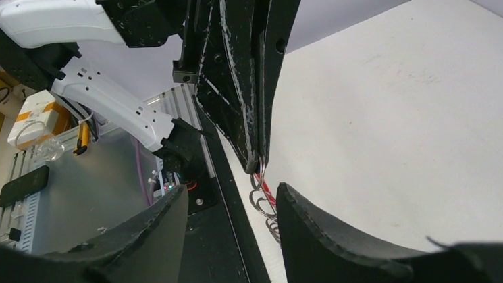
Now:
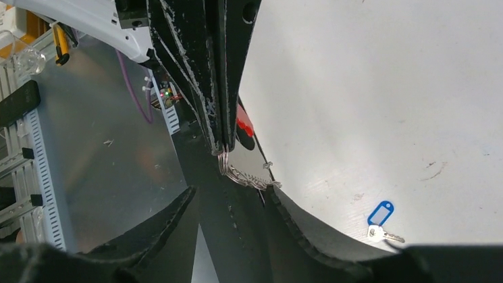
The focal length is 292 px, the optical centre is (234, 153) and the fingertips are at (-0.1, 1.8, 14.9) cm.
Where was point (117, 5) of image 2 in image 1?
[174, 66]
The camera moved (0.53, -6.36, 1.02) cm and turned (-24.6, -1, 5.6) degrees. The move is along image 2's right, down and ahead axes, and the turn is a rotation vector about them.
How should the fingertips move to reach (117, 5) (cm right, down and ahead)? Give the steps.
In image 1: (174, 66)
Lens distortion: small
With the camera's turn undone = (174, 66) rotated by (24.6, 1, -5.6) degrees = (147, -93)
Disparity in y = -93 - 5 = -98 px
Pixels from centre = -93 - 153 = -246 px
Depth = (focal length * move down - pixels from centre * move ahead) / disparity = (292 * (-6.36) - (-246) * 1.02) / (-98) = (-1857.12 - (-250.92)) / (-98) = -1606.2 / (-98) = 16.4 cm
Right of the camera = (x - centre x) * depth / focal length = (117 - 234) * 16.4 / 292 = -6.6 cm
Down from the camera = (y - centre y) * depth / focal length = (5 - 153) * 16.4 / 292 = -8.3 cm
Offset = (right, down, depth) - fingertips = (-6.6, -8.3, 16.4) - (-0.1, 1.8, 14.9) = (-6.5, -10.1, 1.5) cm
Between the fingers? no
